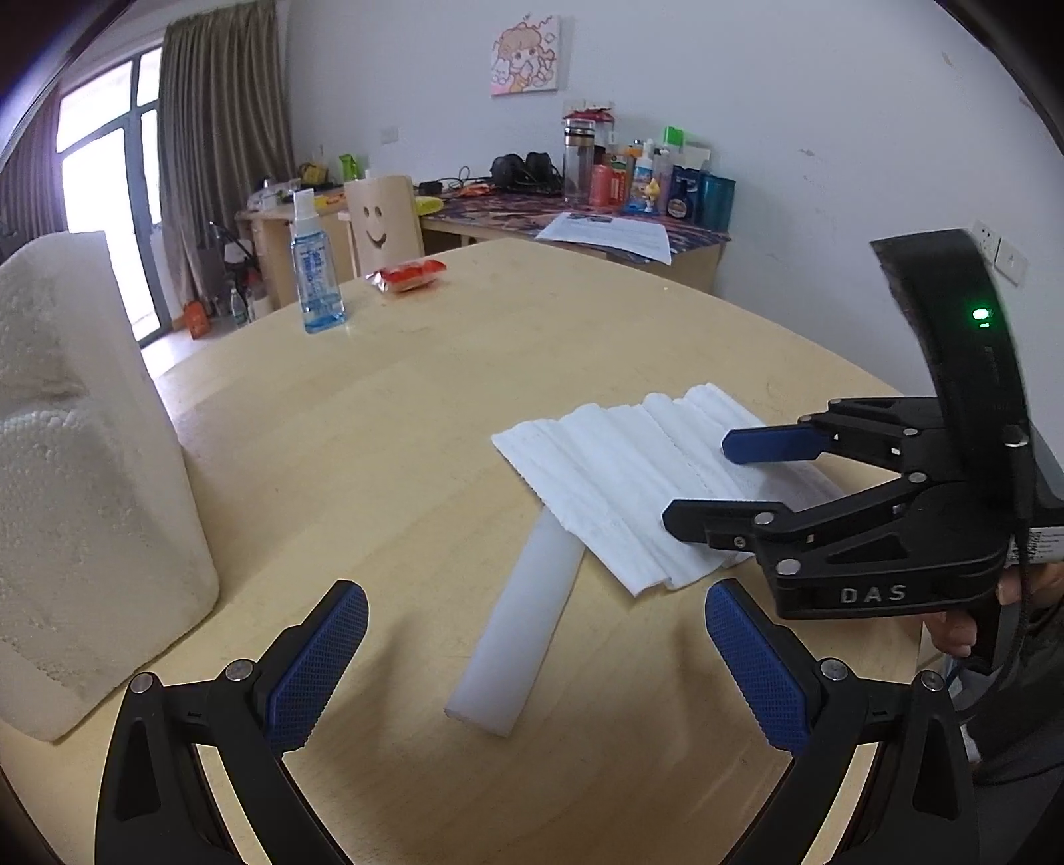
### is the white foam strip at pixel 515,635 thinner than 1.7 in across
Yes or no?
Yes

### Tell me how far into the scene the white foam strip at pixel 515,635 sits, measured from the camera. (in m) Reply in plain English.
The range from the camera to the white foam strip at pixel 515,635 is 0.13 m.

